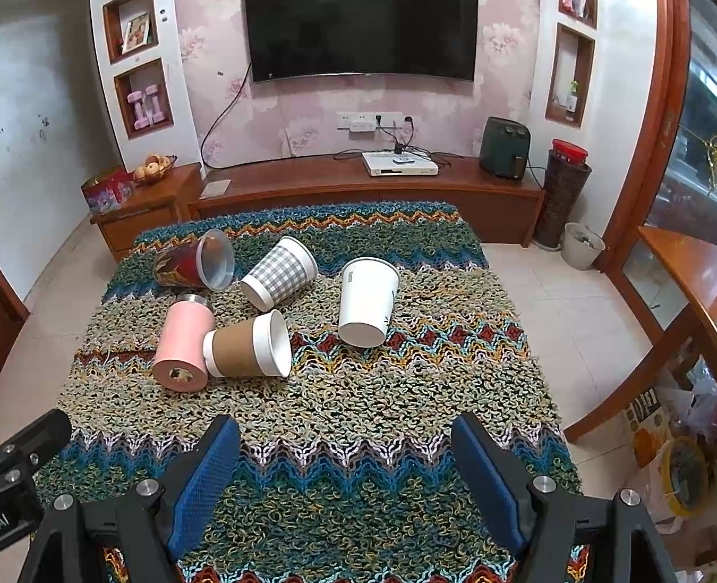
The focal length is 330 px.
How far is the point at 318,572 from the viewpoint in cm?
20.0

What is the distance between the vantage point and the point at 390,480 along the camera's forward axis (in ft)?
0.868

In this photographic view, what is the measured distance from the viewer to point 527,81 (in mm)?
1375

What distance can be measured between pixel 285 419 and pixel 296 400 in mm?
24

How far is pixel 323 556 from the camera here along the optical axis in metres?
0.211

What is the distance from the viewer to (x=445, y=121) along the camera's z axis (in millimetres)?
1566

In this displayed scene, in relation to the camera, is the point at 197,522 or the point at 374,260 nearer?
the point at 197,522

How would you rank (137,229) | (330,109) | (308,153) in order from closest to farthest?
1. (137,229)
2. (330,109)
3. (308,153)

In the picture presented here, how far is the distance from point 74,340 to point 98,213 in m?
0.662

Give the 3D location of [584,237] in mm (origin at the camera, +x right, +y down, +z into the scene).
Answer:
(1282, -344, 1532)

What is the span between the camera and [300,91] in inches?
54.88

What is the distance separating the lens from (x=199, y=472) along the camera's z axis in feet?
0.243

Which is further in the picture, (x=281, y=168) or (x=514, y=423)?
(x=281, y=168)

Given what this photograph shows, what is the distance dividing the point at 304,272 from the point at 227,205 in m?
1.128

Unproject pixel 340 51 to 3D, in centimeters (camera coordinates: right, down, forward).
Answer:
(-7.0, -113.6, 123.6)

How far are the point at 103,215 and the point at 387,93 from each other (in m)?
1.470

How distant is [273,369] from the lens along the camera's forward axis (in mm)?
312

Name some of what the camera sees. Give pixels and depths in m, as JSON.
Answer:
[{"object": "knitted zigzag cloth", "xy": [342, 513], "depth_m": 0.241}, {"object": "pink cup", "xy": [184, 346], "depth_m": 0.306}, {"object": "red patterned cup", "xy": [194, 269], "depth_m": 0.404}, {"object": "plain white cup", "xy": [367, 302], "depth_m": 0.351}, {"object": "brown-sleeved paper cup", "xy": [249, 346], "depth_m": 0.308}, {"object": "grey checked cup", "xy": [280, 272], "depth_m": 0.394}]
